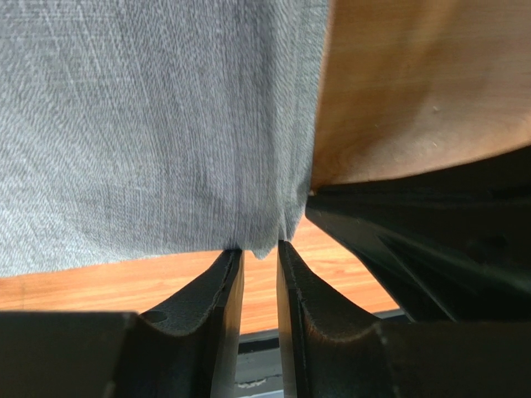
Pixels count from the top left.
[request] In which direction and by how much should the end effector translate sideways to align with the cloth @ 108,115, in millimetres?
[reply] It comes to 46mm to the left.
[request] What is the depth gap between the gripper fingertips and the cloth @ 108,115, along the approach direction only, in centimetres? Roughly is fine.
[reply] Close to 1cm.
